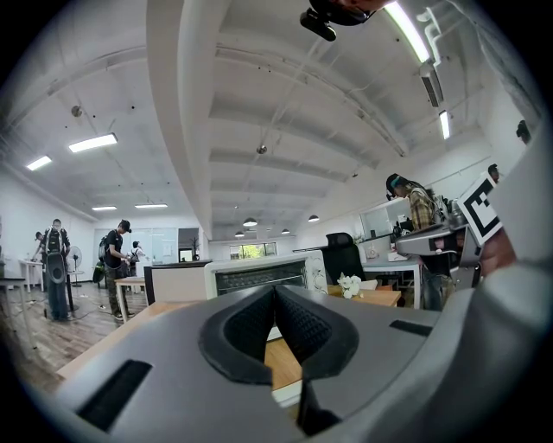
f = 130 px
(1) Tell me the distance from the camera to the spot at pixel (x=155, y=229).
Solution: Approximately 3.91 metres.
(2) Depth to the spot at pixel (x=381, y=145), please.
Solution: Approximately 2.85 metres.
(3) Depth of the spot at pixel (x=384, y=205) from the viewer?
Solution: Approximately 4.14 metres.
